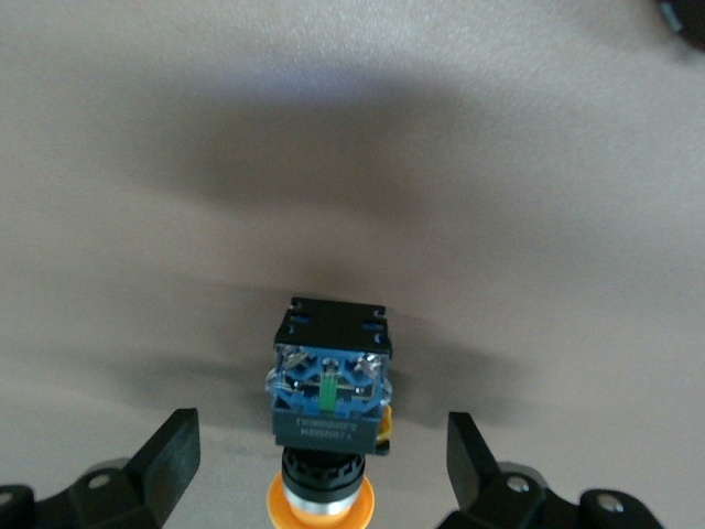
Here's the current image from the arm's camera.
- end effector lateral offset to the button at [328, 407] (inches; count right as positive): 0.1
- the button at [328, 407] vertical misalignment, end effector frame (inches; positive means down): -0.9
